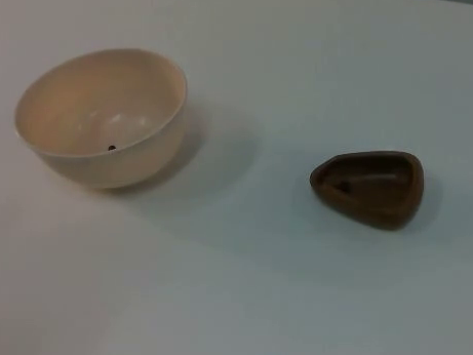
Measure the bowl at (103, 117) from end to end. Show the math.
True size ≈ 13.9 cm
Endpoints: (15, 119), (184, 119)
Size in pixels = 184 - 15 = 169 px
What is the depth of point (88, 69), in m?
0.583
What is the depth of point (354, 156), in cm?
53.9
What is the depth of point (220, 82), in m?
0.658
